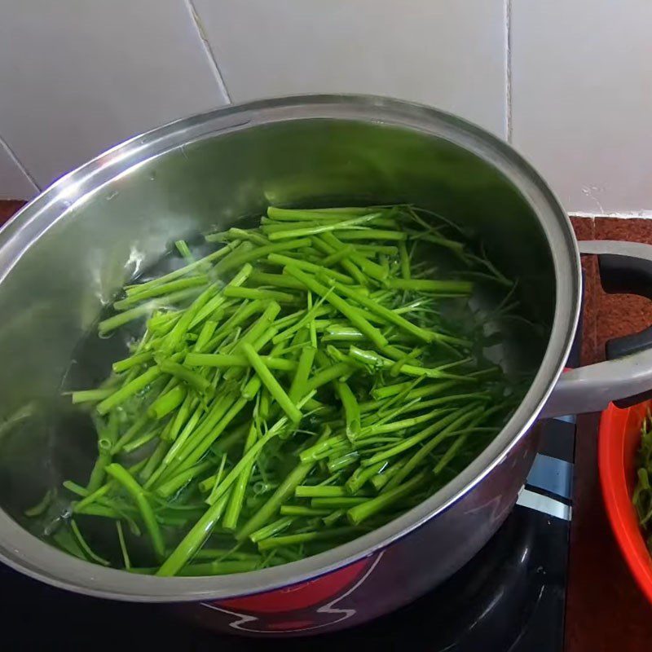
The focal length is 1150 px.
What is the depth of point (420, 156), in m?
0.484
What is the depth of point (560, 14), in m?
0.492
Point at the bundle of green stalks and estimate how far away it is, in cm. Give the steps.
Position in the image: (286, 393)
Endpoints: (54, 539), (494, 266)
Apparent span = √((494 - 54)² + (539 - 266)²) = 518 px
Actual span ≈ 21.0 cm
Depth = focal length × actual span / apparent span = 1150 × 21.0 / 518 = 46.6 cm
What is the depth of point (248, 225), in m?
0.542
